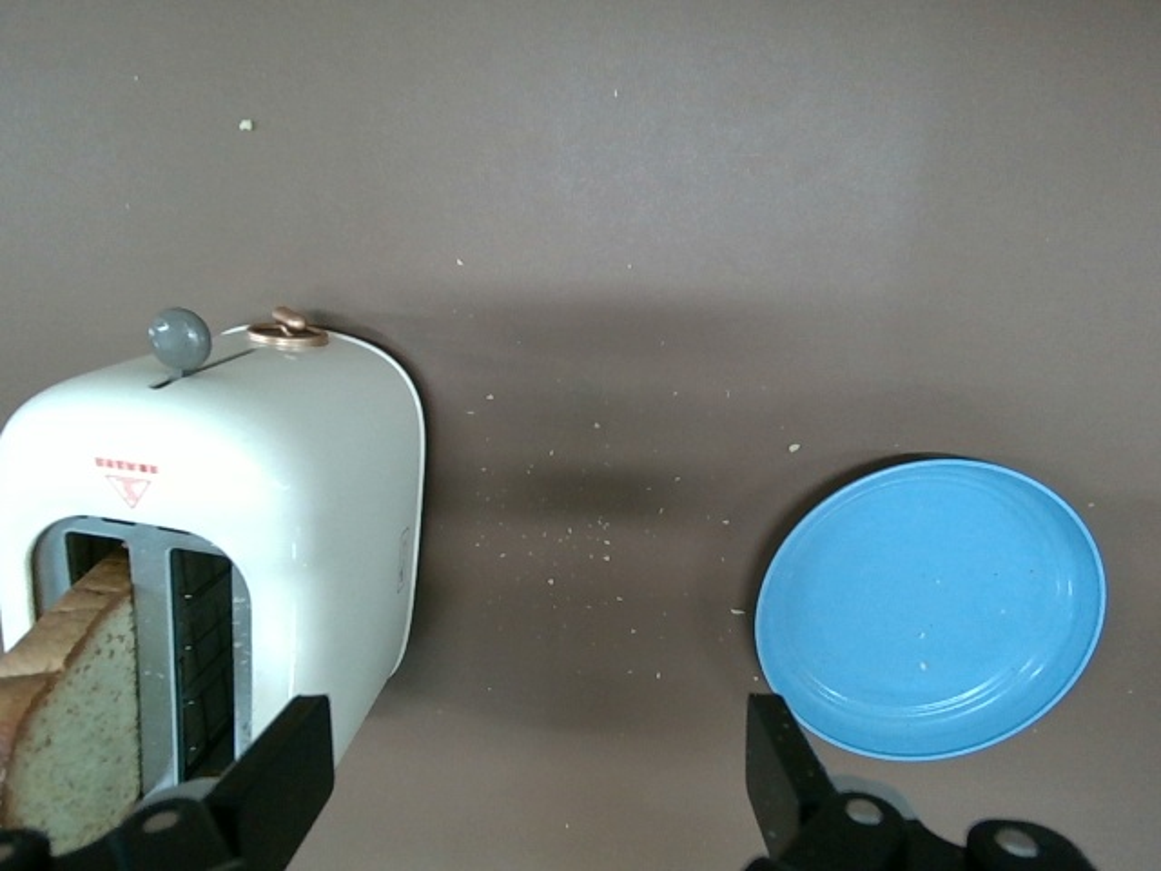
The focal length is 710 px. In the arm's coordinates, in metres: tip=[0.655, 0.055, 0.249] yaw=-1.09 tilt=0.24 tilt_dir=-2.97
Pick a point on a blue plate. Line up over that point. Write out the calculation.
Blue plate: pixel (933, 599)
Going straight down, the gripper lands at: (600, 413)
Offset right in the picture: about 0.200 m
Offset up in the picture: about -0.116 m
Picture right, in the arm's axes = (cos(yaw), sin(yaw)) = (cos(-1.09), sin(-1.09)) = (0.462, -0.887)
Picture up, in the arm's axes = (-sin(yaw), cos(yaw)) = (0.887, 0.462)
Move = offset right * picture right + offset up * picture up = 0.200 * (0.462, -0.887) + (-0.116) * (0.887, 0.462) = (-0.010, -0.231) m
Goal = tip + move = (0.655, 0.055) + (-0.010, -0.231) = (0.645, -0.176) m
Length of the move = sqrt((-0.010)^2 + (-0.231)^2) = 0.231 m
Lined up to begin with (within 0.02 m)? 0.231 >= 0.02, so no
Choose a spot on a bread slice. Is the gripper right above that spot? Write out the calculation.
Bread slice: pixel (69, 735)
Going straight down, the gripper lands at: (600, 413)
Offset right in the picture: about -0.184 m
Offset up in the picture: about -0.065 m
Picture right, in the arm's axes = (cos(yaw), sin(yaw)) = (cos(-1.09), sin(-1.09)) = (0.462, -0.887)
Picture up, in the arm's axes = (-sin(yaw), cos(yaw)) = (0.887, 0.462)
Move = offset right * picture right + offset up * picture up = -0.184 * (0.462, -0.887) + (-0.065) * (0.887, 0.462) = (-0.143, 0.133) m
Goal = tip + move = (0.655, 0.055) + (-0.143, 0.133) = (0.512, 0.188) m
Length of the move = sqrt((-0.143)^2 + 0.133^2) = 0.195 m
Lined up (within 0.02 m)? 0.195 >= 0.02, so no
